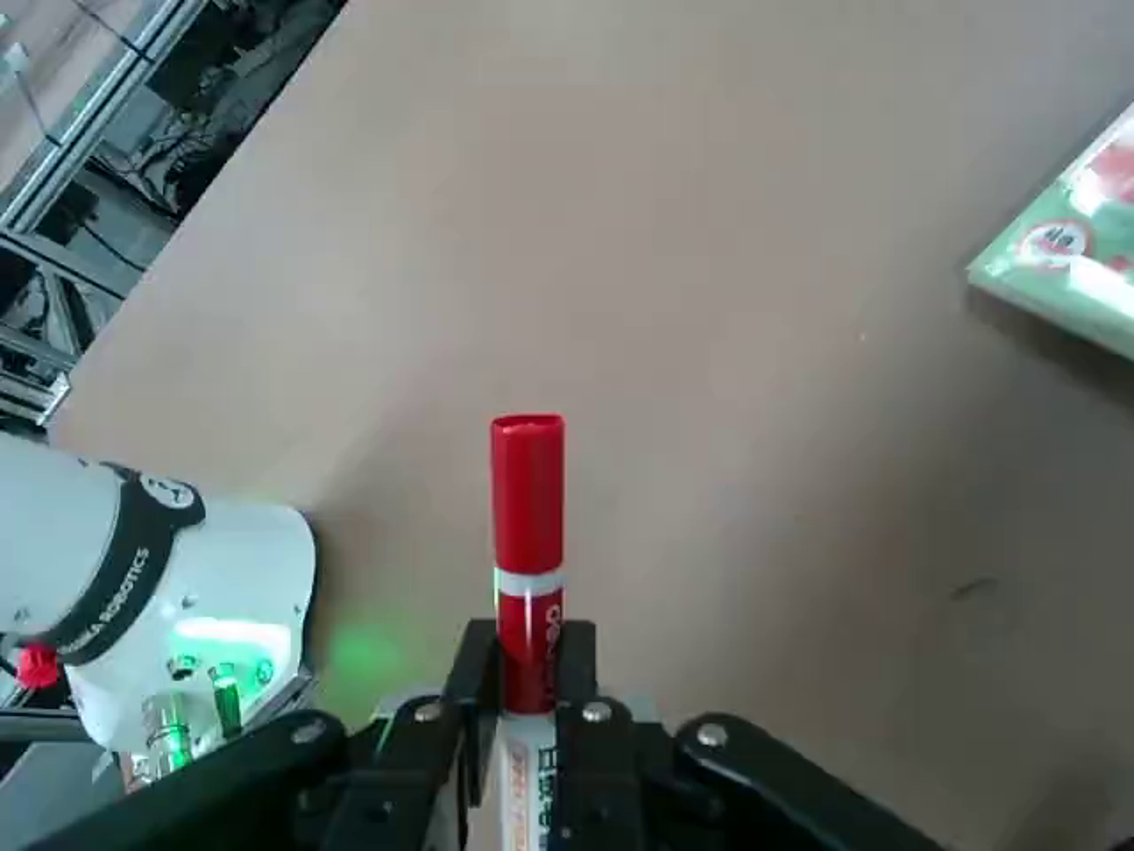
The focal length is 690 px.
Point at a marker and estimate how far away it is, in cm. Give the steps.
Pixel: (525, 438)
Opposite edges: (498, 632), (559, 632)
Span in the image = 559 - 498 = 61 px
True span ~ 1.3 cm
Distance = focal length * true span / span in the image = 690 * 1.3 / 61 = 14.7 cm
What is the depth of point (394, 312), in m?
0.608
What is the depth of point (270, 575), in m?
0.493
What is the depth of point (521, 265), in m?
0.544
